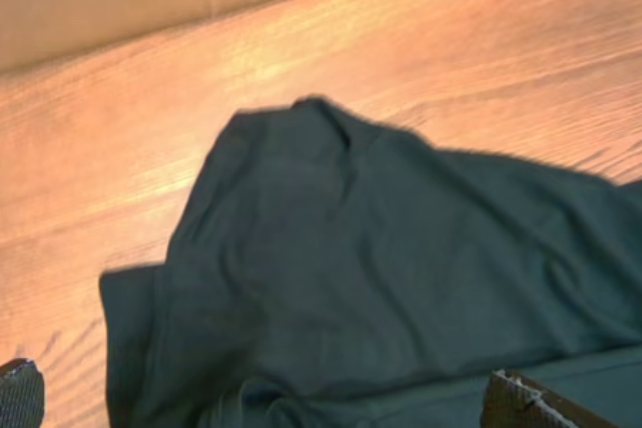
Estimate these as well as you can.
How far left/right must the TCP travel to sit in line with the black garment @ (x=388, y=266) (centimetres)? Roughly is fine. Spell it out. Eleven centimetres to the right
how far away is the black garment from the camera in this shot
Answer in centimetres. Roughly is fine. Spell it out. Forty-one centimetres
